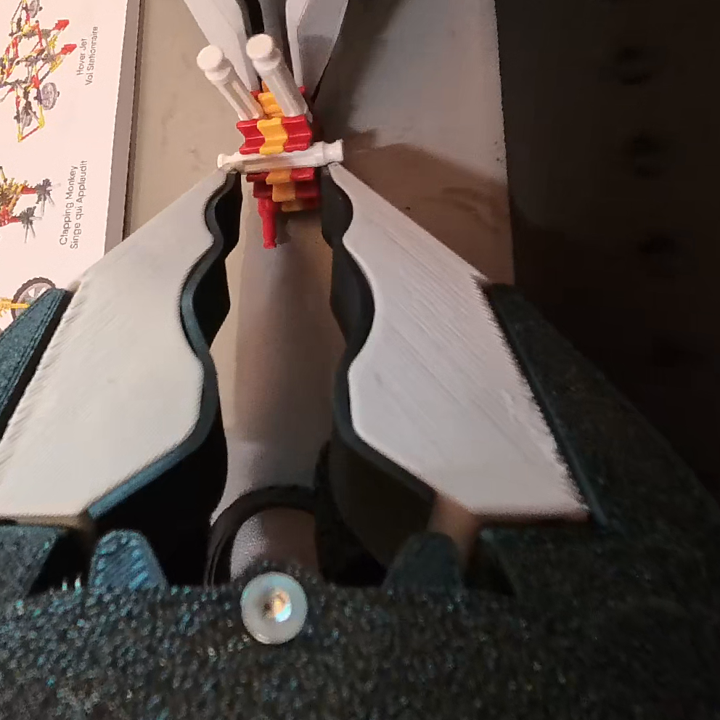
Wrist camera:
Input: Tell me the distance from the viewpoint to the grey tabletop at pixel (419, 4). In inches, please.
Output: Around 6.0 in.
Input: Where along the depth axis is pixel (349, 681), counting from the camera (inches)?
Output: That's 2.1 in.
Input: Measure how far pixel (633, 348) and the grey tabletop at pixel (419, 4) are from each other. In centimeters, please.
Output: About 10.8 cm, straight-line.
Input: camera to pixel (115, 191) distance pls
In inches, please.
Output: That's 6.3 in.
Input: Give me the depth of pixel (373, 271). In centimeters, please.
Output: Approximately 9.8 cm.
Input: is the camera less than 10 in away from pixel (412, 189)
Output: yep
